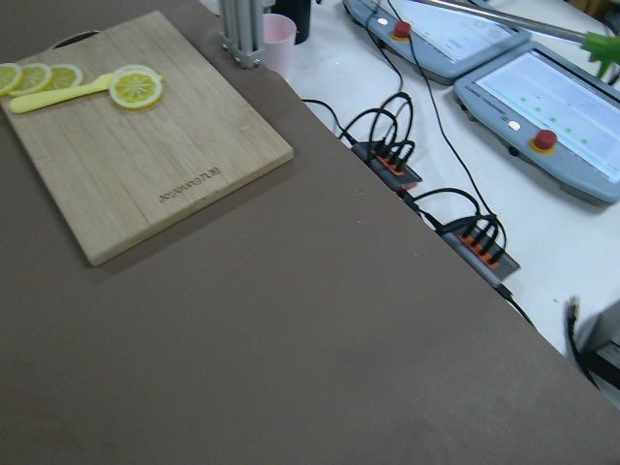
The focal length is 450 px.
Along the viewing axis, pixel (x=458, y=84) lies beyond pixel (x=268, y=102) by 0.149 meters.
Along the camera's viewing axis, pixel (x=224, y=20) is 0.576 meters out.
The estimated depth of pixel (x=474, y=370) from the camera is 0.393 meters.
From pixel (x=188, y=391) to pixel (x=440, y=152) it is 0.482 meters.
